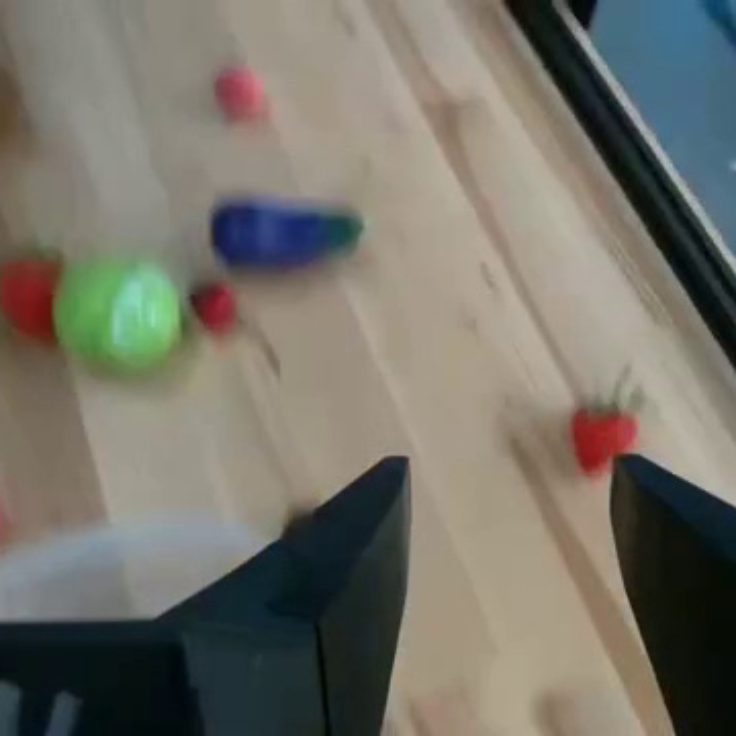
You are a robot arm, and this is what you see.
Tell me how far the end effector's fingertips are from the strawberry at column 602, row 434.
22.6 centimeters

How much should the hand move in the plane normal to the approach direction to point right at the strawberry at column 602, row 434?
6.3 centimeters to the right; 8.7 centimeters down

